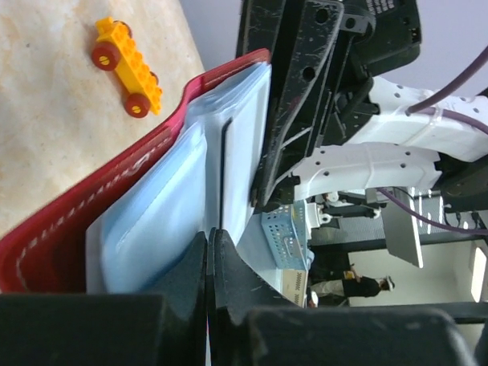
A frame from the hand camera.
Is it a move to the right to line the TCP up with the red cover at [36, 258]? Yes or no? No
